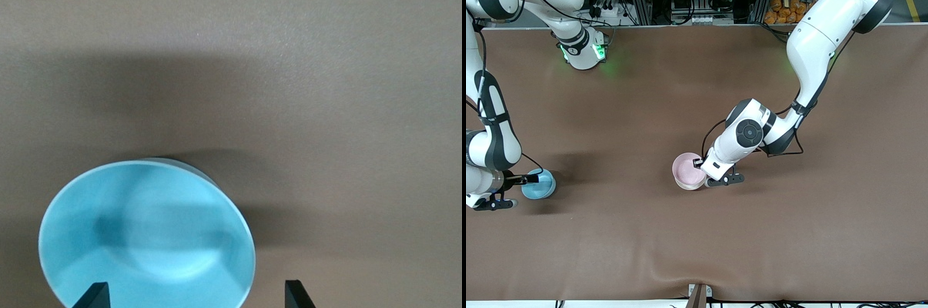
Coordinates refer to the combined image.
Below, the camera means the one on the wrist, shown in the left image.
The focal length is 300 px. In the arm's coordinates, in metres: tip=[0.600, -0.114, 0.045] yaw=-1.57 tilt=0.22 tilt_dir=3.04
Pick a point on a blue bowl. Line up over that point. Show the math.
Blue bowl: pixel (142, 252)
Going straight down, the gripper lands at: (202, 242)
Offset right in the picture ≈ -0.043 m
Offset up in the picture ≈ -0.008 m
Picture right, in the arm's axes = (cos(yaw), sin(yaw)) = (cos(-1.57), sin(-1.57)) = (0.001, -1.000)
Picture up, in the arm's axes = (-sin(yaw), cos(yaw)) = (1.000, 0.001)
Move = offset right · picture right + offset up · picture up = -0.043 · (0.001, -1.000) + (-0.008) · (1.000, 0.001) = (-0.008, 0.043) m
Target = tip + move = (0.600, -0.114) + (-0.008, 0.043) = (0.592, -0.071) m
Length of the move = √((-0.008)² + 0.043²) = 0.044 m
Lined up already (within 0.02 m)? 0.044 ≥ 0.02, so no
